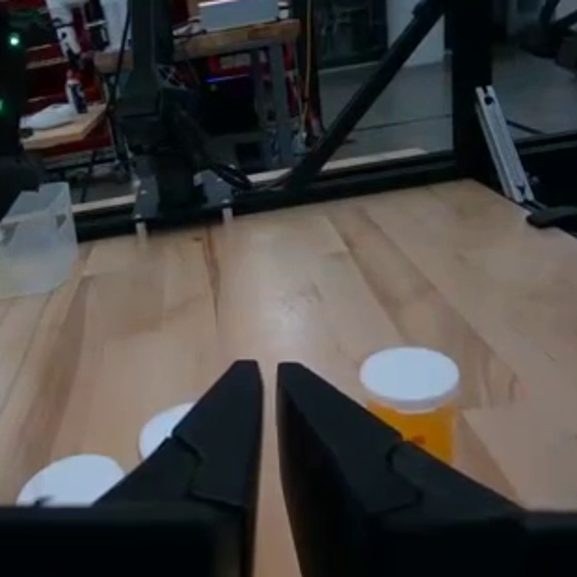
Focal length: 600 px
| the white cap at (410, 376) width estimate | 44 millimeters |
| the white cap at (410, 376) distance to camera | 287 millimeters |
